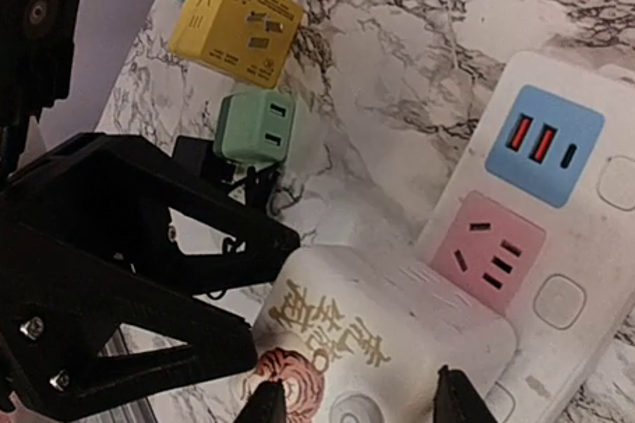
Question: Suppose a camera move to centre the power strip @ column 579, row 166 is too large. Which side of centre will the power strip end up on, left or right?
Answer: Left

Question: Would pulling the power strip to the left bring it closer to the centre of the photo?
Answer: Yes

